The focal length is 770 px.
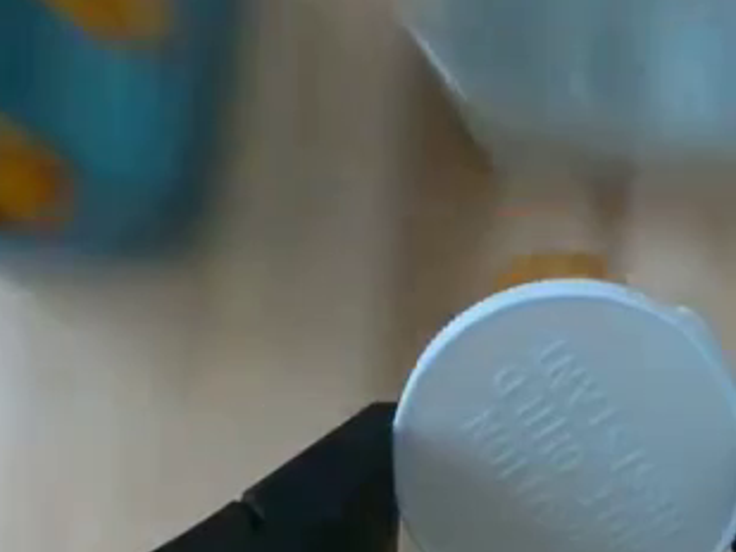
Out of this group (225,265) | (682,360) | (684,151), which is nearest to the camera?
(682,360)

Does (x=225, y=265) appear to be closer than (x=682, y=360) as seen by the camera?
No

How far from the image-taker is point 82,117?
31.4 centimetres

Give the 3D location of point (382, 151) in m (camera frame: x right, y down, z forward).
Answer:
(0.006, -0.046, 0.292)

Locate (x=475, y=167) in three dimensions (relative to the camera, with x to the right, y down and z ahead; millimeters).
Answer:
(40, -40, 283)

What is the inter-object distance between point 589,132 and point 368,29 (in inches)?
3.75

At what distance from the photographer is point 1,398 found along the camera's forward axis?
30.0cm

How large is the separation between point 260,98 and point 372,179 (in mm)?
56

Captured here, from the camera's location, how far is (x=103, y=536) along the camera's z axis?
280mm

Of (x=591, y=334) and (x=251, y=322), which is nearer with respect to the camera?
(x=591, y=334)

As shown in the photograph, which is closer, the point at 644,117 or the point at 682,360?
the point at 682,360

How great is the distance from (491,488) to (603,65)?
0.229 meters

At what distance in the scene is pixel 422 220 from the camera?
0.927 feet

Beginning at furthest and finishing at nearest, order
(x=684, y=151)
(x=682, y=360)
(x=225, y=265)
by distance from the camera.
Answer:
(x=225, y=265)
(x=684, y=151)
(x=682, y=360)

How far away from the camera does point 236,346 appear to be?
0.939 feet

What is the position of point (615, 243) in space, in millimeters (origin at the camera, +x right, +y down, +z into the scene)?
(88, -12, 265)

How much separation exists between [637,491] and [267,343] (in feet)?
0.687

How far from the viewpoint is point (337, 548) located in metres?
0.077

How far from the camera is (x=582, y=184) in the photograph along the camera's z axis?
0.894 feet

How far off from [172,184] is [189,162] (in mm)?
10

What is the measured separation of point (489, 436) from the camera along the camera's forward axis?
89mm

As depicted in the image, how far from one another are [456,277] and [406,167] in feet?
0.150

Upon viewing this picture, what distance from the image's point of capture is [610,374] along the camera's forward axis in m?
0.085
